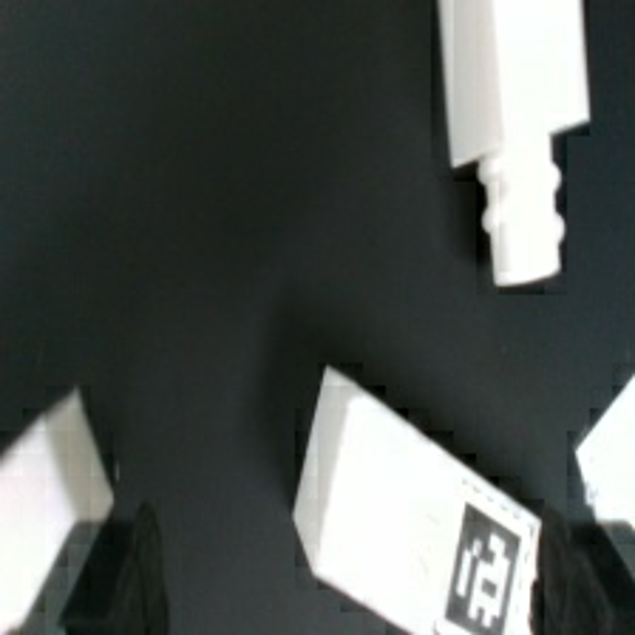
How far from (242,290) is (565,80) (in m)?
0.105

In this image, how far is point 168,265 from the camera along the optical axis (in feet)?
0.459

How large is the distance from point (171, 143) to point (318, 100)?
0.048 m

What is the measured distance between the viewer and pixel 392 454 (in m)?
0.124

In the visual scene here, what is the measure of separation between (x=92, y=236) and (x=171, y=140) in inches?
1.12

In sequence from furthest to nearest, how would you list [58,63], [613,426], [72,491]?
[613,426] > [58,63] > [72,491]

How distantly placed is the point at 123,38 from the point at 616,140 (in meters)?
0.181

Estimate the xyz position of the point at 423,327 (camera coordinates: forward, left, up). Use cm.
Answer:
(15.9, -3.6, -0.3)

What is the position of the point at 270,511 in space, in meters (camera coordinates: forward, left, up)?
(0.147, 0.017, -0.037)

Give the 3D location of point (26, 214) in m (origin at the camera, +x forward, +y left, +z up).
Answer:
(0.131, 0.086, 0.016)

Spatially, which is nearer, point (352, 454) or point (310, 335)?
point (352, 454)

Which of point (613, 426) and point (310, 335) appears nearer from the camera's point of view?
point (310, 335)

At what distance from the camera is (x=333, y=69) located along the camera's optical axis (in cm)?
15.1

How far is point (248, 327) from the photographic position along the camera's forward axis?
0.477ft

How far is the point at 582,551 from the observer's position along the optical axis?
72 millimetres

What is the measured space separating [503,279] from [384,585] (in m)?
0.069

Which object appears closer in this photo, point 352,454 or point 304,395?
point 352,454

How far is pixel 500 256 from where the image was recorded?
5.81 inches

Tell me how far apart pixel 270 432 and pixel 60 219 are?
72 mm

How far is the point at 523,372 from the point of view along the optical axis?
0.168m

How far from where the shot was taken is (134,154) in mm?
137

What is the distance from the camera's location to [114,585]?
68 mm

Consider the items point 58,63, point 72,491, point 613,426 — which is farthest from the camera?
point 613,426
